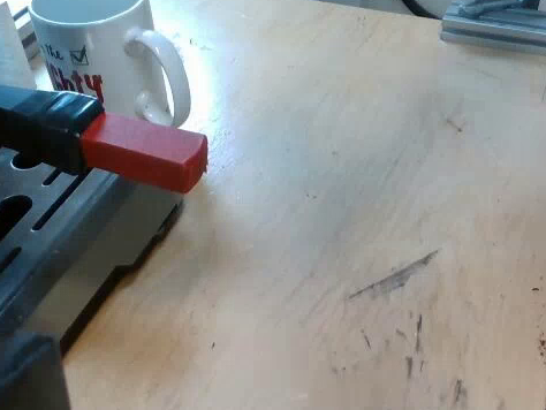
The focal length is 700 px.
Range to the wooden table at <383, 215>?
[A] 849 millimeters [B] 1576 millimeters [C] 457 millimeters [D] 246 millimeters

C

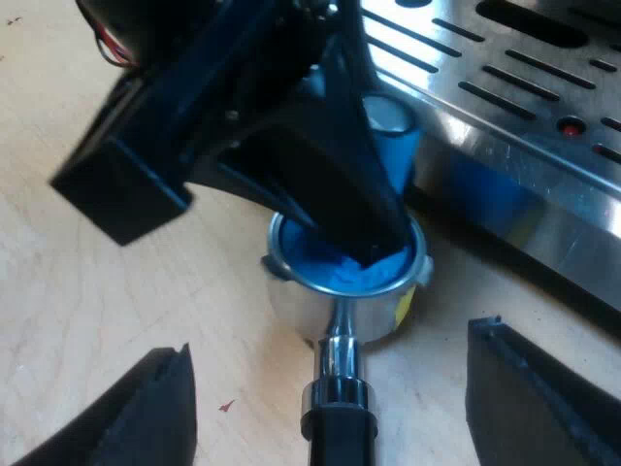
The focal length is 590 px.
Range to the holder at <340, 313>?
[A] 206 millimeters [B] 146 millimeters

A

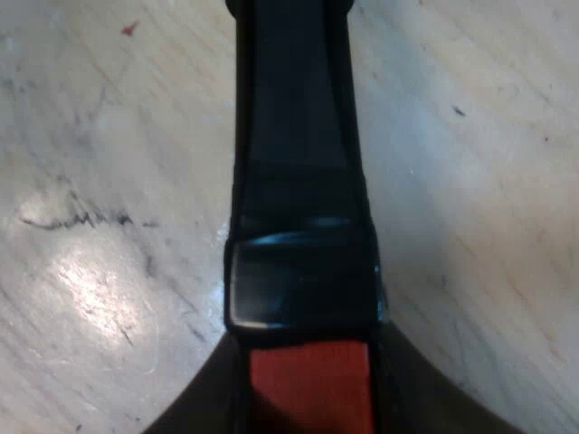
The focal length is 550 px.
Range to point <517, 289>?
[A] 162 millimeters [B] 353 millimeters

A

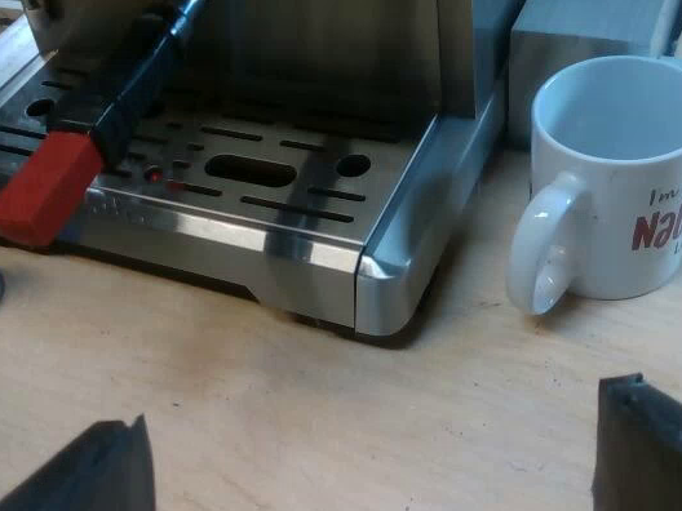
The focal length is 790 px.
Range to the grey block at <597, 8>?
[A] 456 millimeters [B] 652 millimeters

A

